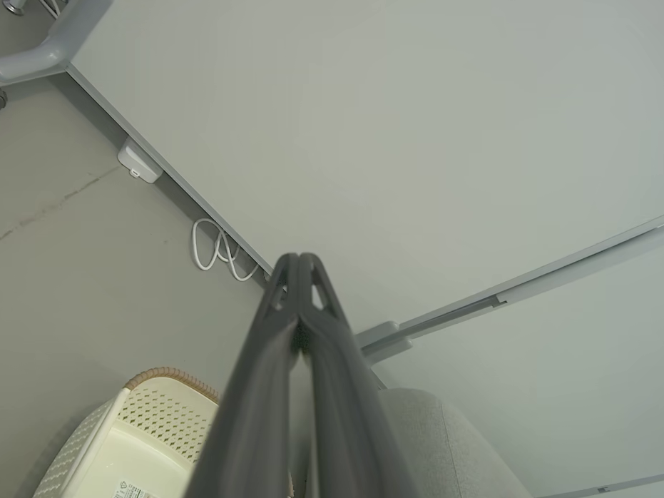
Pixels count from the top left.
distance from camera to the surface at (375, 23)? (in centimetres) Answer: Maybe 56.6cm.
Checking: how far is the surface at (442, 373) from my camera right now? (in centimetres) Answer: Around 108.1cm.
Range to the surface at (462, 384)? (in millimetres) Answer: 1102mm, roughly.
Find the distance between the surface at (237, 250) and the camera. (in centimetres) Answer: I'd say 91.1cm.
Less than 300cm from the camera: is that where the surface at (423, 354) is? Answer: Yes.
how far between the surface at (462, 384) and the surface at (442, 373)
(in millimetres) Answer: Just about 82mm.
